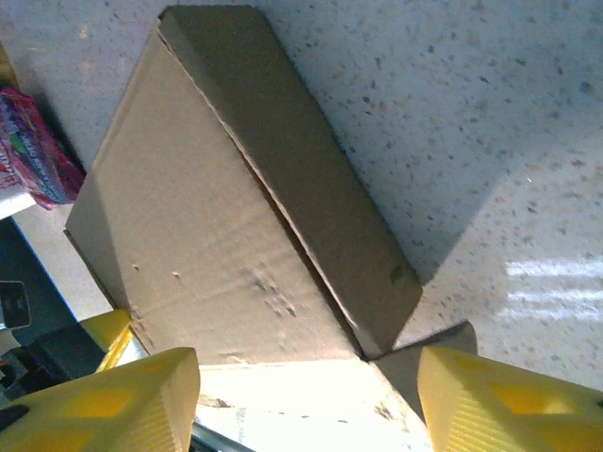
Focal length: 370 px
(1) Find the gripper displacement, left-right and up-down in the camera view, that aligns it with the paper box near [207, 217]. Roughly is fine.
Solution: 5 cm left, then 0 cm up
